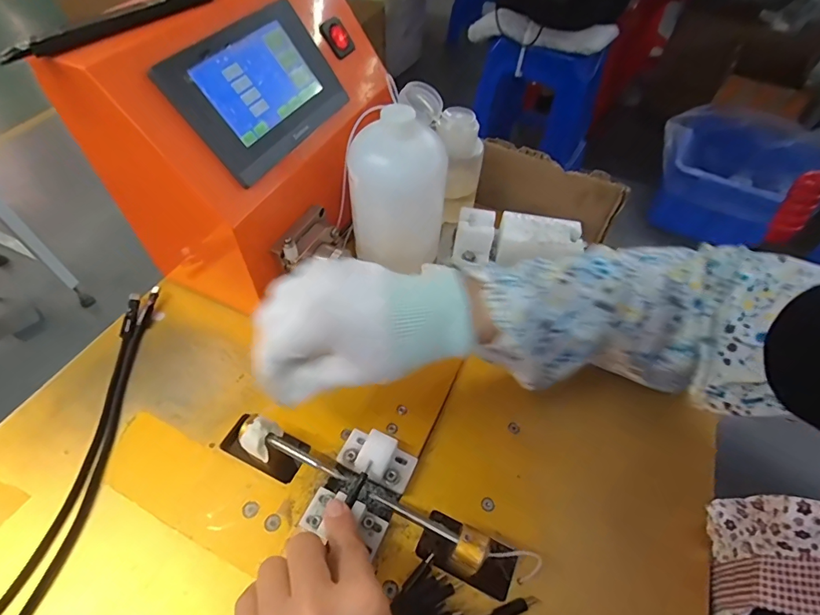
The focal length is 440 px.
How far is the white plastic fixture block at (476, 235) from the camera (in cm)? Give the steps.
Edges: (478, 208), (470, 262)
Real span ≈ 5.0 cm
Span in pixels = √((478 - 470)² + (262 - 208)²) = 55 px
Depth = focal length × real span / span in pixels = 440 × 5.0 / 55 = 40.0 cm
